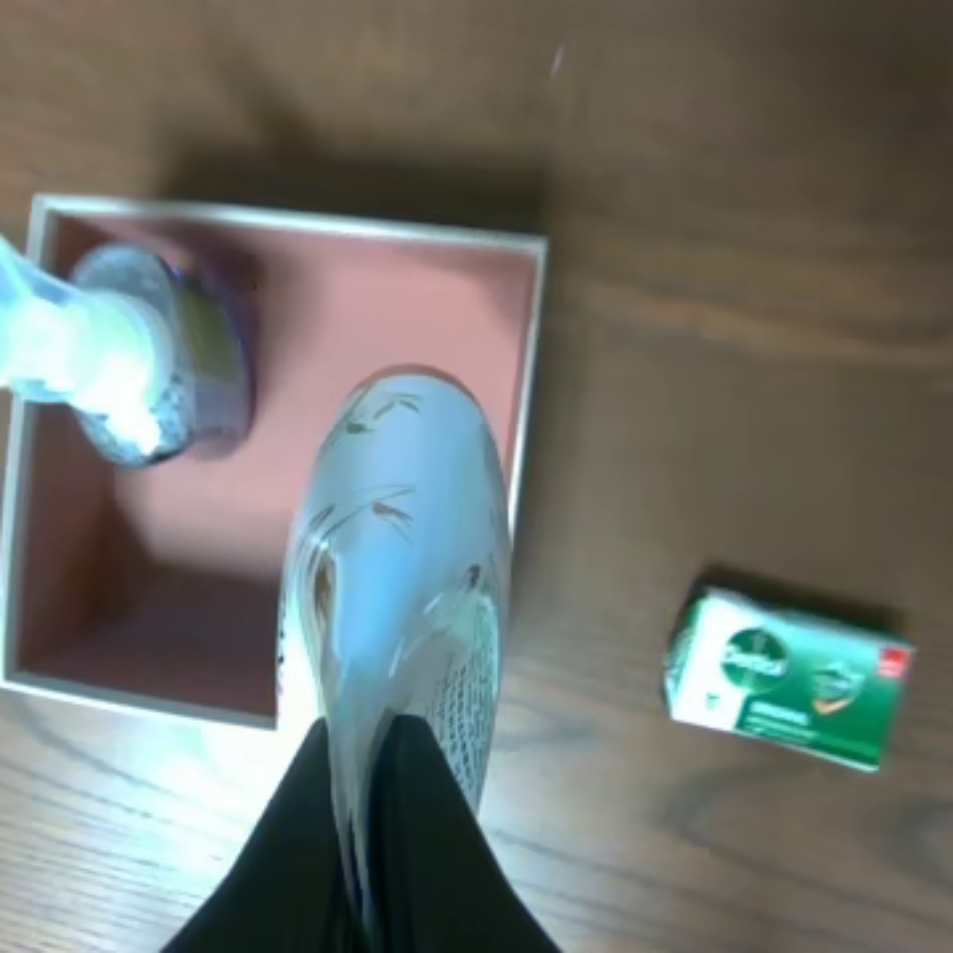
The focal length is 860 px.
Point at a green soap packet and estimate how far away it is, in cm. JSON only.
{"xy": [784, 676], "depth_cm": 35.5}
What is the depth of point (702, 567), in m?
0.386
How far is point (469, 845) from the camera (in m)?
0.065
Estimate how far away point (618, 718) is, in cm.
39.5
